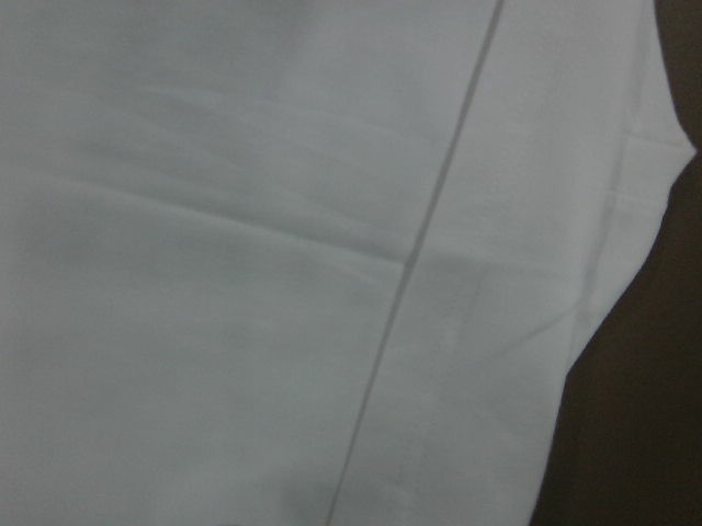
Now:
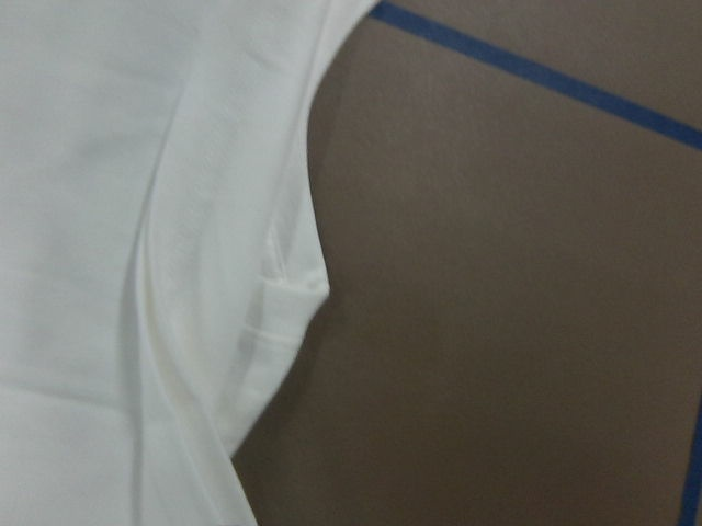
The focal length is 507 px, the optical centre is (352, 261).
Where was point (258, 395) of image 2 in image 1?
[625, 266]
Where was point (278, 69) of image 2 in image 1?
out of view
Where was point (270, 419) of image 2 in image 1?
[633, 295]
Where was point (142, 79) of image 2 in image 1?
out of view
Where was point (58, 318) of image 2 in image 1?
[416, 179]
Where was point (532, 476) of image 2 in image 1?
out of view
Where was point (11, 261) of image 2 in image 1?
[365, 115]
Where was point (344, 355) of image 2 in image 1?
out of view
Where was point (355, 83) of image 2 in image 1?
out of view
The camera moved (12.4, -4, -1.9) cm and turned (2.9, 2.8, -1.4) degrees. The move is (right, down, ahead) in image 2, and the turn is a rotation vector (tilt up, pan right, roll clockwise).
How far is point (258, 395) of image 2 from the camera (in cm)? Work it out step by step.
In image 1: (625, 266)
Lens distortion: small
Corrected for the turn = (625, 266) rotated by (-2.9, -2.8, 1.4) degrees = (594, 297)
Shift in x = 594 − 258 = 336 px
Pixels from centre = 594 − 352 = 242 px
Depth = (focal length × move right − pixels from centre × move ahead) ÷ shift = (507 × 12.4 − 242 × (-1.9)) ÷ 336 = (6286.8 − (-459.8)) ÷ 336 = 6746.6 ÷ 336 = 20.1 cm
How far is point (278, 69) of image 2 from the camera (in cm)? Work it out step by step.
In image 1: out of view, so can't triangulate
Depth ≈ 21.1 cm
